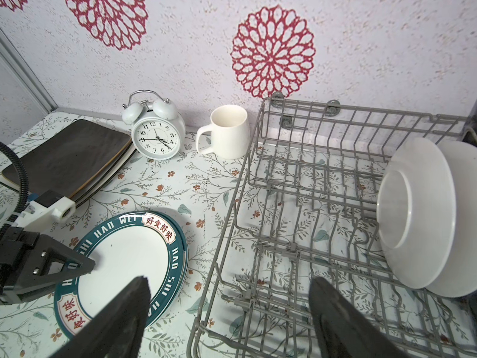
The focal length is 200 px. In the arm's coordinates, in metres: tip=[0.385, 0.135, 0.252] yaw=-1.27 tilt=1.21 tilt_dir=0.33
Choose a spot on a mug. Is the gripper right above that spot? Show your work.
Mug: pixel (235, 134)
Spot straight below the gripper: (243, 342)
Error right in the image ~ -0.006 m
Error up in the image ~ 0.319 m
Image right, in the arm's axes = (cos(yaw), sin(yaw)) = (cos(-1.27), sin(-1.27)) = (0.296, -0.955)
Image up, in the arm's axes = (-sin(yaw), cos(yaw)) = (0.955, 0.296)
Move = error right * image right + error up * image up = -0.006 * (0.296, -0.955) + 0.319 * (0.955, 0.296) = (0.303, 0.100) m
Goal = tip + move = (0.385, 0.135) + (0.303, 0.100) = (0.688, 0.235) m
Distance to move = sqrt(0.303**2 + 0.100**2) = 0.319 m
Lined up (within 0.02 m)? 0.319 >= 0.02, so no
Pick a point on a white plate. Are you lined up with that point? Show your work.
White plate: pixel (416, 197)
Spot straight below the gripper: (243, 342)
Error right in the image ~ 0.212 m
Error up in the image ~ 0.121 m
Image right, in the arm's axes = (cos(yaw), sin(yaw)) = (cos(-1.27), sin(-1.27)) = (0.296, -0.955)
Image up, in the arm's axes = (-sin(yaw), cos(yaw)) = (0.955, 0.296)
Move = error right * image right + error up * image up = 0.212 * (0.296, -0.955) + 0.121 * (0.955, 0.296) = (0.178, -0.167) m
Goal = tip + move = (0.385, 0.135) + (0.178, -0.167) = (0.563, -0.032) m
Distance to move = sqrt(0.178**2 + (-0.167)**2) = 0.244 m
Lined up (within 0.02 m)? 0.244 >= 0.02, so no
